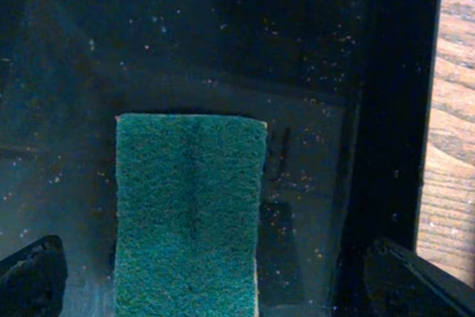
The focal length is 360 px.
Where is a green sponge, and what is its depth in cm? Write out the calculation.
Location: (190, 157)
Opposite edges: (117, 220), (257, 222)
Apparent size = √((257 − 117)² + (222 − 220)²) = 140 px
Actual size ≈ 5.2 cm
Distance from the camera = focal length × actual size / apparent size = 360 × 5.2 / 140 = 13.4 cm
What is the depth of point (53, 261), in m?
0.09
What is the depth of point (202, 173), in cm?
13.4
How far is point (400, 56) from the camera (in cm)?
13.7
